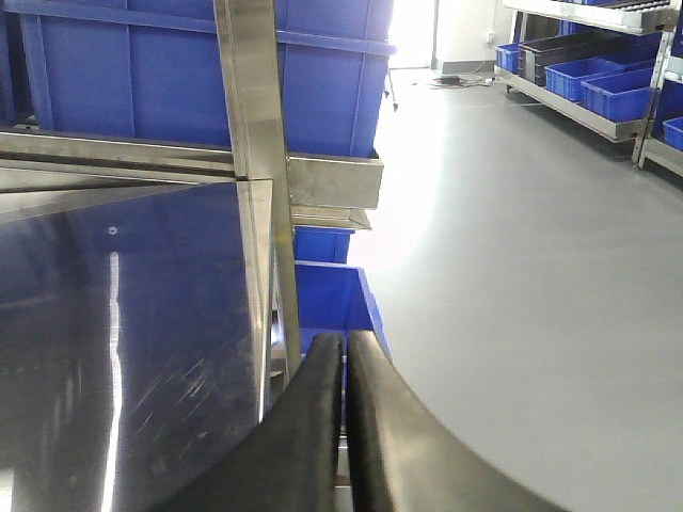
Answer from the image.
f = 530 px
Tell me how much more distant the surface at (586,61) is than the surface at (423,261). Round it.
142 cm
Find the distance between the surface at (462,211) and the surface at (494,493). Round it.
242 cm
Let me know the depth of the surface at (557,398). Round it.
138 cm
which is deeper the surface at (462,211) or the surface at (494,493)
the surface at (462,211)
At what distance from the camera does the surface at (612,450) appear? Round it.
123 cm
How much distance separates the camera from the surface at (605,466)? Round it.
119 cm
